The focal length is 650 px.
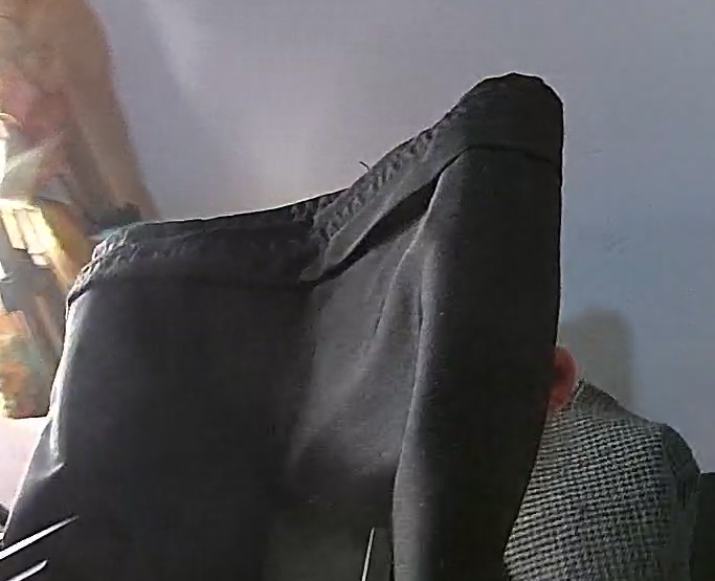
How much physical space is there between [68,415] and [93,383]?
1.2 centimetres

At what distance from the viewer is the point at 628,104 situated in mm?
263

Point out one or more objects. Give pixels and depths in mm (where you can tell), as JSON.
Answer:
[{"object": "pants", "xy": [251, 404], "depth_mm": 158}, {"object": "grey garment", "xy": [607, 519]}]

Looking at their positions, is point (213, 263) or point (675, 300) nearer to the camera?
point (213, 263)

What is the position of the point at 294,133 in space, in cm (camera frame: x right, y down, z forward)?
(-3.1, -7.6, 30.6)

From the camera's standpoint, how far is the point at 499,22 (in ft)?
0.858

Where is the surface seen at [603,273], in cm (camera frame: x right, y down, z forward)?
(11.9, -1.0, 30.0)

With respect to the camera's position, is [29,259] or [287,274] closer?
[287,274]

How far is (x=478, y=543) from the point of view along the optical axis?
0.263 feet

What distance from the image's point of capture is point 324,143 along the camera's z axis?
1.002ft

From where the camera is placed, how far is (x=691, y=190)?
27.1cm

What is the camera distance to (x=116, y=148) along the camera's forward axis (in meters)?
0.329

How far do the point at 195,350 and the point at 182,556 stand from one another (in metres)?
0.053

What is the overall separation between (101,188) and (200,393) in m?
0.195

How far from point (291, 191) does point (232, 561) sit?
0.207 metres

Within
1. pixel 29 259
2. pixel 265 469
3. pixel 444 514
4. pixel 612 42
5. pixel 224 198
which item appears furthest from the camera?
pixel 224 198

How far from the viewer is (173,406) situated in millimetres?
162

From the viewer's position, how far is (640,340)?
1.020 feet
